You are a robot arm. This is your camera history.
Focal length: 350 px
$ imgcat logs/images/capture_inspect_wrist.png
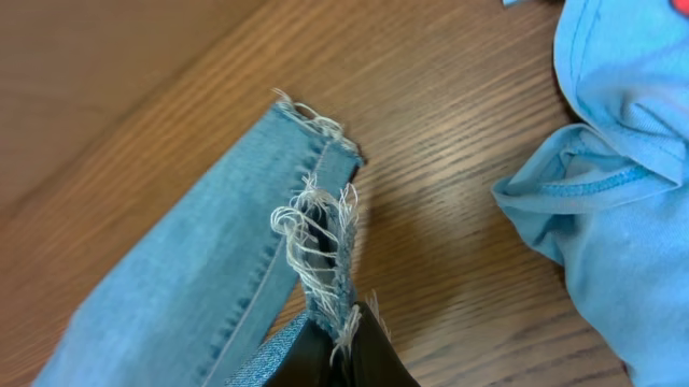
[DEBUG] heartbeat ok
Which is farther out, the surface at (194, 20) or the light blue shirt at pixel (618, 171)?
the surface at (194, 20)
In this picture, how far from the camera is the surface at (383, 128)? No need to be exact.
22 cm
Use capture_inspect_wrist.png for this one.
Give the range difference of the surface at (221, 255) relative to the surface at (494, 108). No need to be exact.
6 cm
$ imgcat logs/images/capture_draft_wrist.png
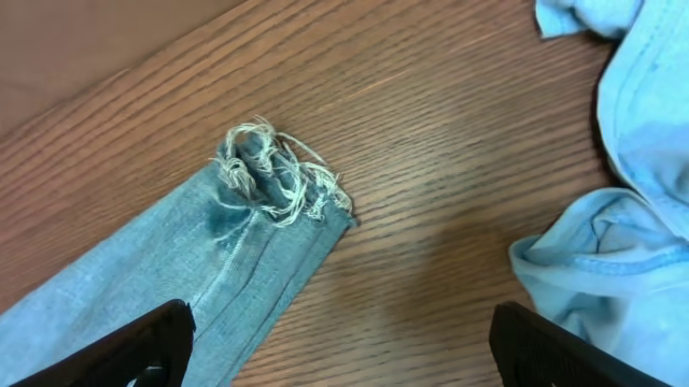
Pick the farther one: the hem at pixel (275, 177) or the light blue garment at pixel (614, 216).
the hem
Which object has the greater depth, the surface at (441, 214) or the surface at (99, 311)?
the surface at (99, 311)
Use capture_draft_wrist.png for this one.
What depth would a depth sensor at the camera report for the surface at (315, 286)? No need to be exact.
19 cm
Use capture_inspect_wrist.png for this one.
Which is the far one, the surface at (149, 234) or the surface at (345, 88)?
the surface at (149, 234)
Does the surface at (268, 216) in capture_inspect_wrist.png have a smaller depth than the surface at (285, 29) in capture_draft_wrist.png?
no
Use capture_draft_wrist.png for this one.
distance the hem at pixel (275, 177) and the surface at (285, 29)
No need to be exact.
9 cm
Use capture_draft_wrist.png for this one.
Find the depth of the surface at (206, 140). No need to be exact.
21 cm
